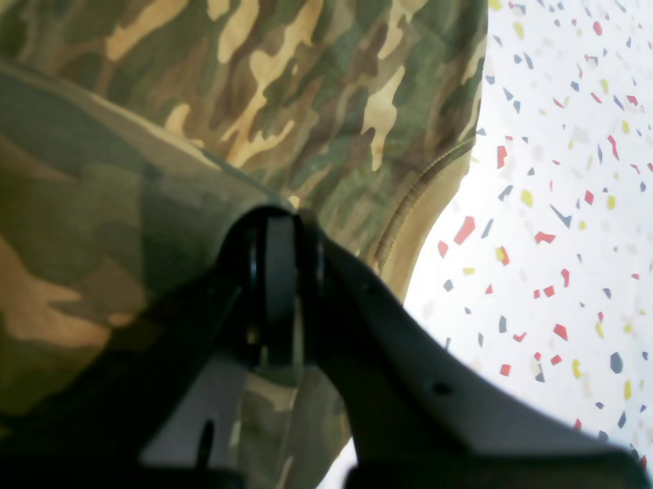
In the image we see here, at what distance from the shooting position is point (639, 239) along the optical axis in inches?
13.17

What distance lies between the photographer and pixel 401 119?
0.22 meters

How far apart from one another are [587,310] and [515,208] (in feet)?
0.31

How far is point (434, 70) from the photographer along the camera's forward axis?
23.4 centimetres

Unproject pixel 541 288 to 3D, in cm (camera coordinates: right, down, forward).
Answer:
(14.4, 3.0, 26.9)

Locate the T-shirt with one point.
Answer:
(58, 204)

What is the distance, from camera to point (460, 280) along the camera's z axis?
0.773 ft

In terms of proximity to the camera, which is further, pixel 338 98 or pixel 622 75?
pixel 622 75

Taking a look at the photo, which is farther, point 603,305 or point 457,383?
point 603,305

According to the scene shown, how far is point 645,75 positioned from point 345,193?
0.38 m

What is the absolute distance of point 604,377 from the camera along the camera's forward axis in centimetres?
28.3

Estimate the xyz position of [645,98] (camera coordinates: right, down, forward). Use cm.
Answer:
(29.7, -13.7, 37.9)

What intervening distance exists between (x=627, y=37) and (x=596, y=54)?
0.07 meters

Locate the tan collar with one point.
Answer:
(418,204)

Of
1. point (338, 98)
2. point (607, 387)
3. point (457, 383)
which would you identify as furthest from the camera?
point (607, 387)

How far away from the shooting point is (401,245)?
21.1cm

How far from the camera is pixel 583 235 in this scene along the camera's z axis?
30.1cm

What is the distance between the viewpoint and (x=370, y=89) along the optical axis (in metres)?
0.21

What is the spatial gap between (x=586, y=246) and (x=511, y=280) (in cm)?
8.8
